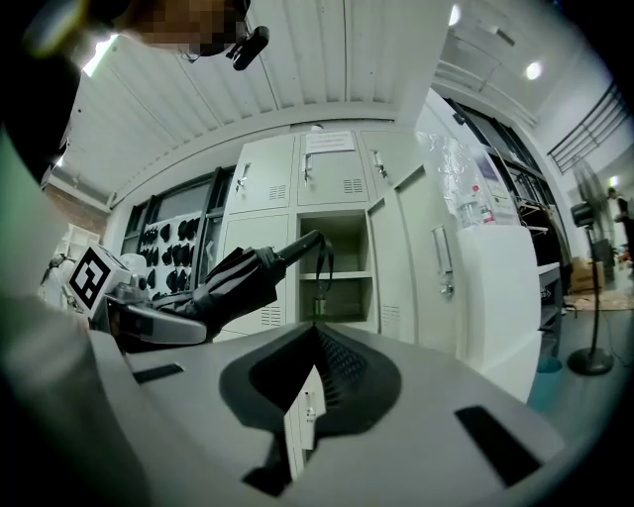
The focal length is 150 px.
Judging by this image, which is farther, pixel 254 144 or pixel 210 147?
pixel 210 147

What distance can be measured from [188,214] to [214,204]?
1.396ft

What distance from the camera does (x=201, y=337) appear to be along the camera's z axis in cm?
13.3

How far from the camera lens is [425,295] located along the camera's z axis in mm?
271

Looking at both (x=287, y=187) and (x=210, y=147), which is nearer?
(x=287, y=187)

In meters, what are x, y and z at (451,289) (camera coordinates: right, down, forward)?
(0.245, 0.071, 0.216)

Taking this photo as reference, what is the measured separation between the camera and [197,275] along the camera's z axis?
1253 mm

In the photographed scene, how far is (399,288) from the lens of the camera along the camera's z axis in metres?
0.342

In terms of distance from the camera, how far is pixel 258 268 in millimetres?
187

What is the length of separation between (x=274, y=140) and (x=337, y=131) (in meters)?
0.312

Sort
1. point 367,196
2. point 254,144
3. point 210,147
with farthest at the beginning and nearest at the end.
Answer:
point 210,147 → point 254,144 → point 367,196

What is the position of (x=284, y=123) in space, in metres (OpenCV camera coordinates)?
(-0.340, -1.323, 1.250)

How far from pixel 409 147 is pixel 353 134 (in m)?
0.272

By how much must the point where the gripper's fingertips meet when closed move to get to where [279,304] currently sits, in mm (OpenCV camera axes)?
(-113, 117, 345)

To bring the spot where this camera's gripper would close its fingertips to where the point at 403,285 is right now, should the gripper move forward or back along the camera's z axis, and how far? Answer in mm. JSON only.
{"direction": "forward", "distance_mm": 221}

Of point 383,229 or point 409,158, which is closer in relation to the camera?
point 383,229

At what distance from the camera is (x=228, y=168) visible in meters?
1.653

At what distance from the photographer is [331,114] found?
4.005 feet

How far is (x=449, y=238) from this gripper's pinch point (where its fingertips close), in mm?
291

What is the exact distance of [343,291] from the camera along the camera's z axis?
81.9 cm

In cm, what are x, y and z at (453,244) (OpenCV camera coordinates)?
(24.8, -1.3, 21.8)

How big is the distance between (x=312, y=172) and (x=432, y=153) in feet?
1.959

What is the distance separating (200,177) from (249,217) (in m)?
2.047

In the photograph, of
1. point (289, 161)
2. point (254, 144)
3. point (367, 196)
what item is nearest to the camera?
point (367, 196)

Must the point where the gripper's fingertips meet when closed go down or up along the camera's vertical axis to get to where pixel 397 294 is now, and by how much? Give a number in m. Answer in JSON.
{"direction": "down", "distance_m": 0.059}

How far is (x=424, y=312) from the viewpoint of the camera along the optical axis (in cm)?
26.6

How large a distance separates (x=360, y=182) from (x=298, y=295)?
0.461 m
